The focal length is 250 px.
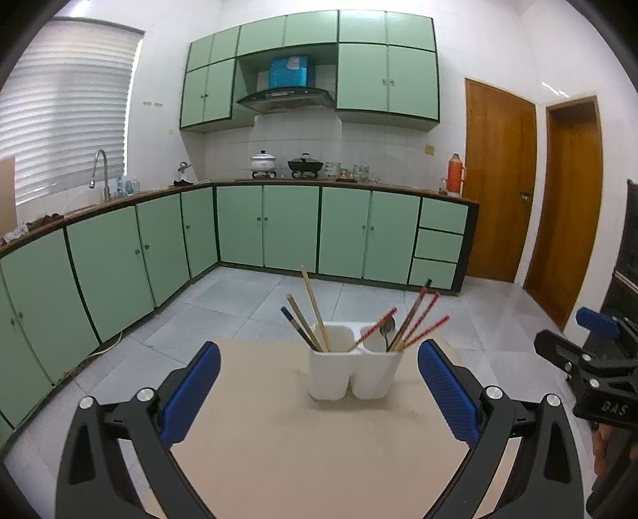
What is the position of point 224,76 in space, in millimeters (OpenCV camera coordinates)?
(-852, -1754, 1555)

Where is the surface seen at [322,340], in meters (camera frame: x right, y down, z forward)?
(0.007, 0.112, 0.387)

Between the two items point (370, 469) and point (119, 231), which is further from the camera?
point (119, 231)

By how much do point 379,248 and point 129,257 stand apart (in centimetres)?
170.4

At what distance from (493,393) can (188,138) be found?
9.201 ft

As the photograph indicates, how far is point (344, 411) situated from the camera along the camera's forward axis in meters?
0.36

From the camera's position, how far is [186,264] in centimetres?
168.4

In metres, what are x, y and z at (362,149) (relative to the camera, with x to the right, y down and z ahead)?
(0.398, -1.118, 2.011)

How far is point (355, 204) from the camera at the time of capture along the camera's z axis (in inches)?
67.25

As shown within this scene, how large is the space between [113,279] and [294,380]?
4.170 ft

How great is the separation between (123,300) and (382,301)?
1.73 meters

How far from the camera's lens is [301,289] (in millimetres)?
1847

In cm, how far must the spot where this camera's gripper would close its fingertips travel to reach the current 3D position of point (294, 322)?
16.7

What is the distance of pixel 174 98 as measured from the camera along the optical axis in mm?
1621

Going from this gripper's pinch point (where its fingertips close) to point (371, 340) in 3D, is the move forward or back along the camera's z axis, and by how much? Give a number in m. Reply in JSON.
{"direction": "forward", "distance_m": 0.261}

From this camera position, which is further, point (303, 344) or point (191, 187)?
point (191, 187)

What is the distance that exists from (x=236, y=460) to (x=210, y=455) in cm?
4.1

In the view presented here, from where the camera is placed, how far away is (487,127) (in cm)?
160.3

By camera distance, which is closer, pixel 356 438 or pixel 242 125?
pixel 356 438

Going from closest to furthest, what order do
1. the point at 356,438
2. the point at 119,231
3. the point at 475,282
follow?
the point at 356,438
the point at 119,231
the point at 475,282

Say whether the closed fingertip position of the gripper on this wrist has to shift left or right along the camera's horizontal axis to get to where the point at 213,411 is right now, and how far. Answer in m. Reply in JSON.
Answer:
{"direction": "left", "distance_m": 0.179}

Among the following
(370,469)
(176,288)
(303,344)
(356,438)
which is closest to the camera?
(370,469)

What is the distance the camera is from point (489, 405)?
0.06m

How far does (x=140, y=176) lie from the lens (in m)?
1.56

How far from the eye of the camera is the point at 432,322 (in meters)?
1.48

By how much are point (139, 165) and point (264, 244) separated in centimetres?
135.4

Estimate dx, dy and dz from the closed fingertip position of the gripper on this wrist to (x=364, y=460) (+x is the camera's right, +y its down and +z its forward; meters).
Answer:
(0.068, 0.243, 0.146)
